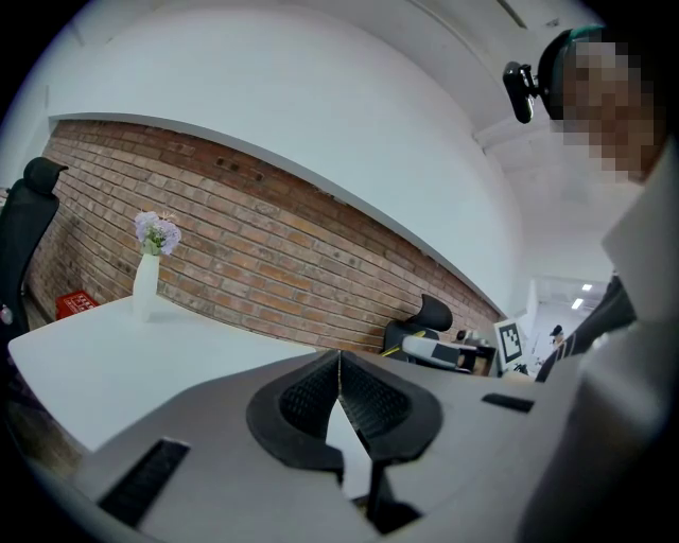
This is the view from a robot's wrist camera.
Which one is closer to the lens, the point at (359, 188) or the point at (332, 330), in this image? Answer in a sentence. Answer: Looking at the point at (359, 188) and the point at (332, 330), what sits nearer the lens is the point at (359, 188).
The point at (345, 320) is how far from the camera? No need to be exact. Use a full sentence. Answer: The camera's distance to the point at (345, 320) comes out to 787 mm.
Find the distance between the point at (246, 277) and the camera. No need to be exact. Answer in a sentence. Answer: The point at (246, 277) lies at roughly 606 mm from the camera.
Please compute the straight-line distance between the point at (249, 196) and the point at (220, 263). No need to be exact. Answer in a sentence. Answer: In the real scene, the point at (249, 196) and the point at (220, 263) are separated by 303 mm, point to point.
